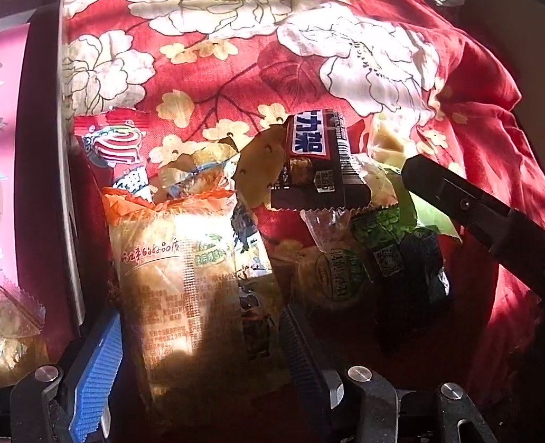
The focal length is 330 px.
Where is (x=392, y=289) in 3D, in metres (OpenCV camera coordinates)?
(0.057, 0.031, 0.143)

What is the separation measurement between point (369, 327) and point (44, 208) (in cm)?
16.9

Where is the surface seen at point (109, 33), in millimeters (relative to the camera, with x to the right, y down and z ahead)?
(-107, -135, 180)

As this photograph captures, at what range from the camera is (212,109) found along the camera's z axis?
16.7 centimetres

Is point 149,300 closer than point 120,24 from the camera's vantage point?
Yes

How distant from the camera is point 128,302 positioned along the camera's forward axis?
10.0cm

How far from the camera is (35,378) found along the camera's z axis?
59 mm

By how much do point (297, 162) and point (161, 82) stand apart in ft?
0.316

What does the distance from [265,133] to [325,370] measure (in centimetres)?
12.5

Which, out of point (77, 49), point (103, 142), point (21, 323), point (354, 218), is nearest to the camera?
point (21, 323)

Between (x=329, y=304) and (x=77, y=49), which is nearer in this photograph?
(x=329, y=304)

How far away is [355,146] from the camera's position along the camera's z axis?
7.31 inches

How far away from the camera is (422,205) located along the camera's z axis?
155 millimetres

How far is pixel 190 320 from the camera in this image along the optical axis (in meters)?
0.105

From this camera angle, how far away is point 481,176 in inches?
8.56

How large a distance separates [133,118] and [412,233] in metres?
0.146

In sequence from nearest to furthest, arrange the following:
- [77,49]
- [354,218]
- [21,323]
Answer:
1. [21,323]
2. [354,218]
3. [77,49]

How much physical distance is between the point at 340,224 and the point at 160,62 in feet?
0.465

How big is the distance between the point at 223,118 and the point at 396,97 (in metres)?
0.133

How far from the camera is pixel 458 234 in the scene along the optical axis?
18.4 cm

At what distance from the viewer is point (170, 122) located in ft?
0.523

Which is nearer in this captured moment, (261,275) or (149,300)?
(149,300)

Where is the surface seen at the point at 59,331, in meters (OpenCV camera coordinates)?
(-0.088, 0.048, 0.111)
